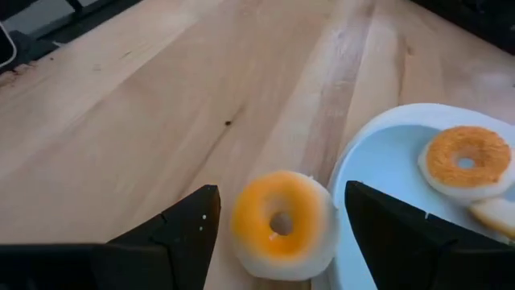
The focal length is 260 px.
Q1. depth of the tiny orange-frosted donut seen at (x=281, y=224)
(in cm)
A1. 10.8

Q2. 1.7 centimeters forward along the gripper axis — would that still leave it short of the light-blue plate seen at (x=363, y=161)? Write 1 for yes and 0 for no.
A2. 1

Q3. Is the light-blue plate seen at (x=363, y=161) sitting left or right of the fingertips?
A3. right

Q4. In the gripper's frame, what is the left/right and up/down move toward the tiny orange-frosted donut seen at (x=281, y=224) (cm)?
A4. left: 0.1, then down: 1.3

